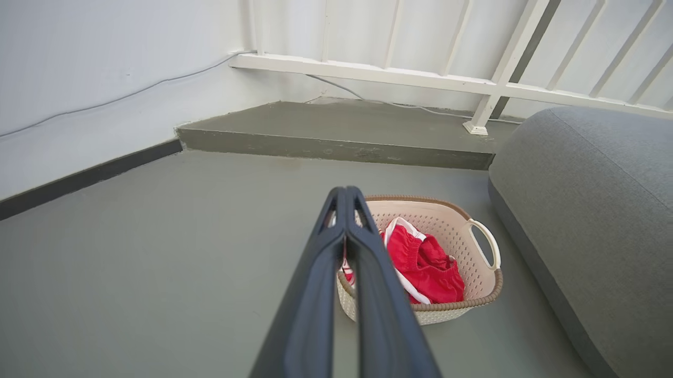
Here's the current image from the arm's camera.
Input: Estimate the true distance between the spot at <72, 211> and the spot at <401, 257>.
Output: 0.762 metres
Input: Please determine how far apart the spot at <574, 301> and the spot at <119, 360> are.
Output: 0.777 metres
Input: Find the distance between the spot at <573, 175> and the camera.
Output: 0.465 metres
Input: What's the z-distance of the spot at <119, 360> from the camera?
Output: 0.388 metres
